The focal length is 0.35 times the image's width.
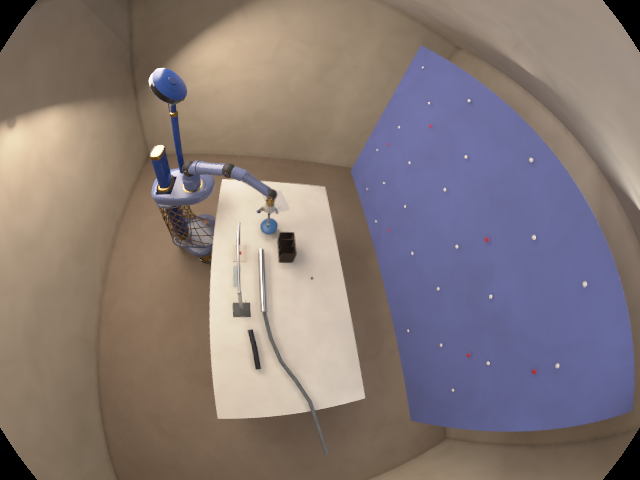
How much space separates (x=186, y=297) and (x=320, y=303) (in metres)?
1.376

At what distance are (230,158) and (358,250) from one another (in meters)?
2.264

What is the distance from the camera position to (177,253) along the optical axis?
2.080 meters

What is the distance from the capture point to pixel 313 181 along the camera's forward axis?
126.53 inches

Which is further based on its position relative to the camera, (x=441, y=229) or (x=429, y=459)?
(x=429, y=459)

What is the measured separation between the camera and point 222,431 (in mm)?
1356

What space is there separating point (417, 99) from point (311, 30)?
57.39 inches

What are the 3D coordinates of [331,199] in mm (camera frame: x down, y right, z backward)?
(-574, 163, -3133)

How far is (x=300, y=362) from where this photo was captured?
131.0 centimetres

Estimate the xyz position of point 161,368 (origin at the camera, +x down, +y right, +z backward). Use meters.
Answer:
(1.196, -1.475, -1.467)

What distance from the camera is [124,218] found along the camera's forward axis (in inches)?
79.31

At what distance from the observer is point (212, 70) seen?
72.49 inches

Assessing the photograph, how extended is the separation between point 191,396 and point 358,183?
2.723 m

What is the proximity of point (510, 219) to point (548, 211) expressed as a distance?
217mm

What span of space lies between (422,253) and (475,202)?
53.4 cm

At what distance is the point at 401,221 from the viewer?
1659mm

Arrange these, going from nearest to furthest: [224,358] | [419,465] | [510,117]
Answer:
1. [510,117]
2. [224,358]
3. [419,465]

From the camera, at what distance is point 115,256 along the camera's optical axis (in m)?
1.777

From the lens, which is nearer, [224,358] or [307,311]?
[224,358]

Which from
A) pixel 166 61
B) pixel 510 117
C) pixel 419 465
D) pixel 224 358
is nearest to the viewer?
pixel 510 117

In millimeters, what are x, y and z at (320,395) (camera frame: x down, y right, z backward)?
(1022, 3, -1224)

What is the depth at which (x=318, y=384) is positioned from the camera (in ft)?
4.140

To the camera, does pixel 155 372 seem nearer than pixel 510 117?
No
